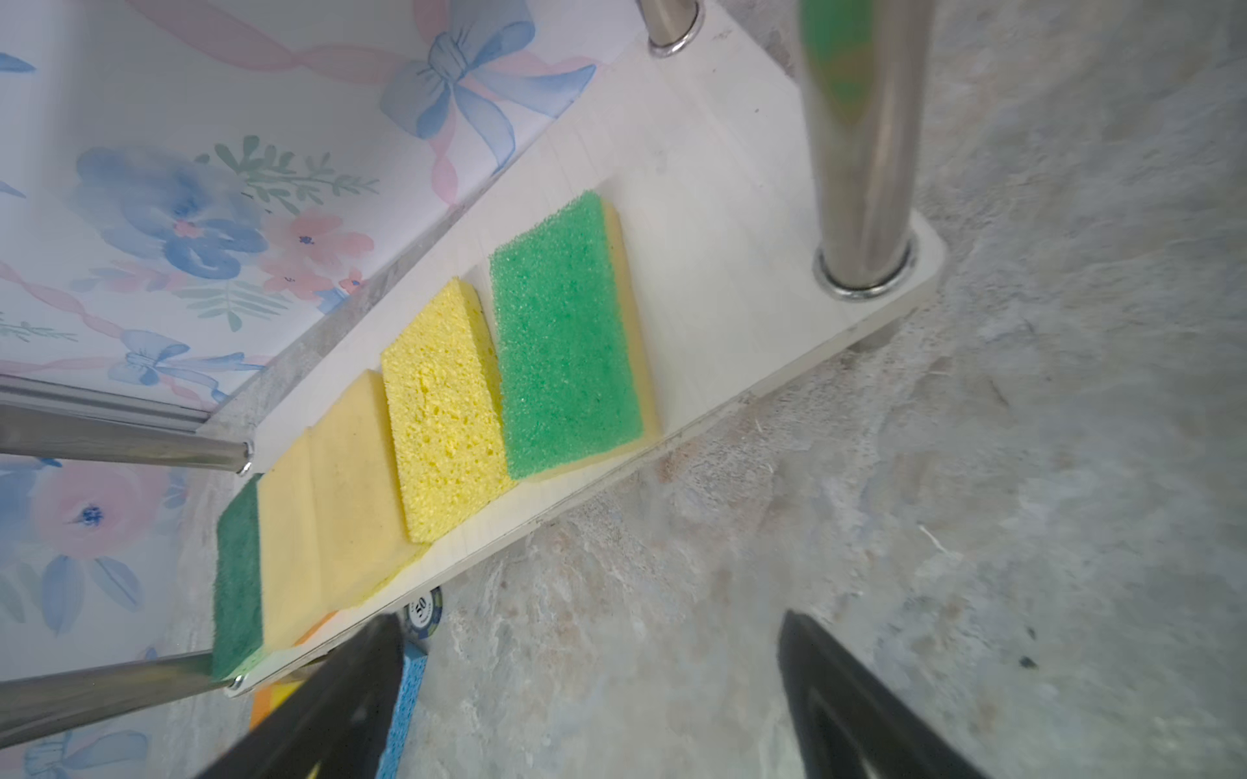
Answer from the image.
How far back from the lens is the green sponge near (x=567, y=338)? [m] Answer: 0.200 m, roughly.
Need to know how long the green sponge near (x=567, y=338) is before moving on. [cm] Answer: I'd say 12.0 cm.
